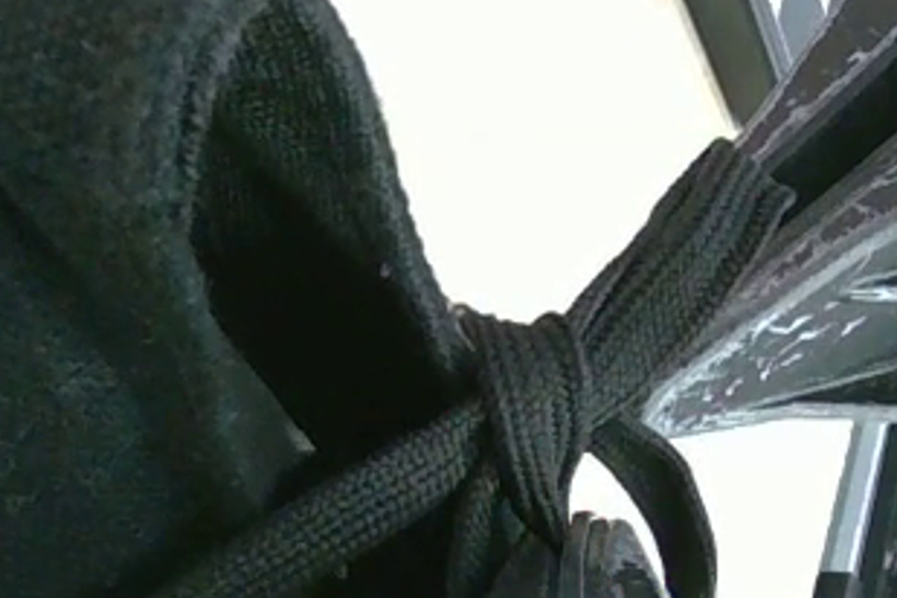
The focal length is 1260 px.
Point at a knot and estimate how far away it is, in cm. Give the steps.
Position in the image: (529, 355)
Opposite edges: (521, 324), (565, 537)
Size in pixels = sqrt((565 - 521)^2 + (537 - 324)^2) = 217 px
Real size ≈ 2.3 cm
Depth = focal length * real size / size in pixels = 1260 * 2.3 / 217 = 13.4 cm
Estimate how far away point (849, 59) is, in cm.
18.1
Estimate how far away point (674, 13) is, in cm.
32.8
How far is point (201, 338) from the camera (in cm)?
8.6
